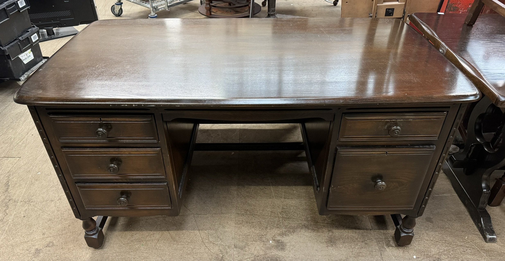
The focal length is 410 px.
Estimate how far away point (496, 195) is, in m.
1.830
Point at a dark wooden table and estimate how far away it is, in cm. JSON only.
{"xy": [244, 82], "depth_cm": 136.7}
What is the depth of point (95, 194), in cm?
154.3
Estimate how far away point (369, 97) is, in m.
1.288
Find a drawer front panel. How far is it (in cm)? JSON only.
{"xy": [378, 177], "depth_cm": 149.6}
